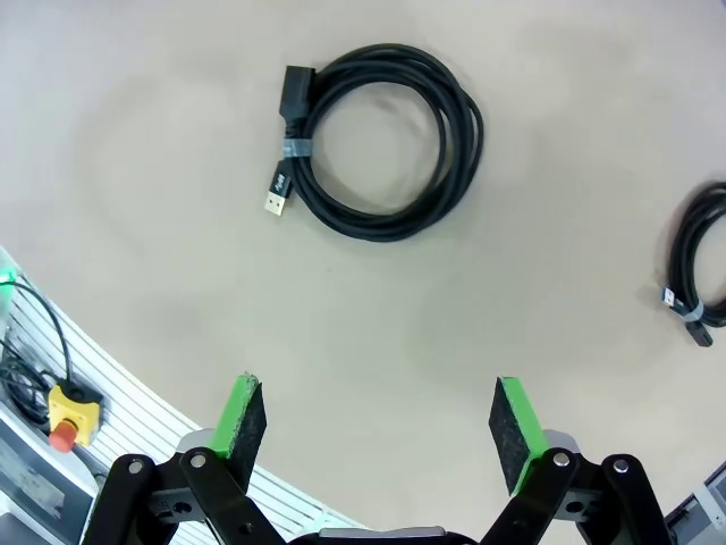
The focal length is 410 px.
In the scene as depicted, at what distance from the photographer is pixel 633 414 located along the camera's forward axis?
1.033 feet

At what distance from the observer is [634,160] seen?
24.4 centimetres

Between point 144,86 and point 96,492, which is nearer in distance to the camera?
point 144,86

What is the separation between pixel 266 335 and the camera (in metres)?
0.303

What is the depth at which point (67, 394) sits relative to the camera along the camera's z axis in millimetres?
481

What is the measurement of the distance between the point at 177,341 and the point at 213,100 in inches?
7.45

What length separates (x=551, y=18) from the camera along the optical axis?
217 mm

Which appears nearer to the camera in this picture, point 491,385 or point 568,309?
point 568,309

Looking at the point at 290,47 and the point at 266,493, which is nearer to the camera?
the point at 290,47

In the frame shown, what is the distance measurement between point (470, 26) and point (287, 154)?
0.146 metres

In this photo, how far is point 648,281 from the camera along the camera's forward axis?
0.273m

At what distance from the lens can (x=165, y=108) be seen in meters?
0.250

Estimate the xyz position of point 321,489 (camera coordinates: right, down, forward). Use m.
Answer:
(-0.041, 0.197, 0.355)

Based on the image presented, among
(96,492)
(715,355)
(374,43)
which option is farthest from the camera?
(96,492)

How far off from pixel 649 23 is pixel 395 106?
8.36 inches

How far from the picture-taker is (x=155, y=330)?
308 mm

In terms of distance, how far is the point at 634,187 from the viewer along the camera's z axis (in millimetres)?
251

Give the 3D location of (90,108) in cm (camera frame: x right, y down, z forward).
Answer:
(-21.5, -13.6, 25.0)

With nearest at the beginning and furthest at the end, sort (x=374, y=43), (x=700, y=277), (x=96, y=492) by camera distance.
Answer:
1. (x=374, y=43)
2. (x=700, y=277)
3. (x=96, y=492)

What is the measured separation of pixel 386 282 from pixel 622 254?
0.181 metres

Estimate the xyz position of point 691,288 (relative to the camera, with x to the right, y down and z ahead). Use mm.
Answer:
(264, 6, 257)

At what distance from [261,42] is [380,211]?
141 mm

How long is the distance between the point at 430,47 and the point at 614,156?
0.488ft
